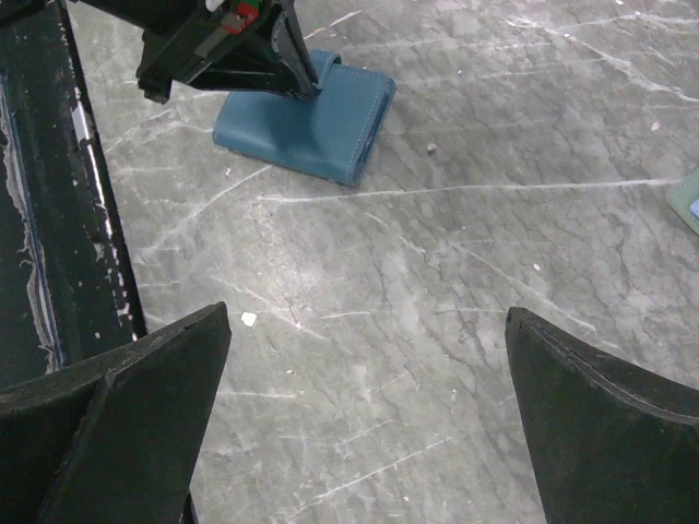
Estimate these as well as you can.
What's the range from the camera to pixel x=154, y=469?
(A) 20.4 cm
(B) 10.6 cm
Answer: B
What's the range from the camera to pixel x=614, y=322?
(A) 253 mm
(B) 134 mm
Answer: A
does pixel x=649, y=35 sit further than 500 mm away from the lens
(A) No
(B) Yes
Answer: A
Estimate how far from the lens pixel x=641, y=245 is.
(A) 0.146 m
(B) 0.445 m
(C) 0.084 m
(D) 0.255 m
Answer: D
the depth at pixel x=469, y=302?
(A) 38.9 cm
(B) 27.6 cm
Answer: B
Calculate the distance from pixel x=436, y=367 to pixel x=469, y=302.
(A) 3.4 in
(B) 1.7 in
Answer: B
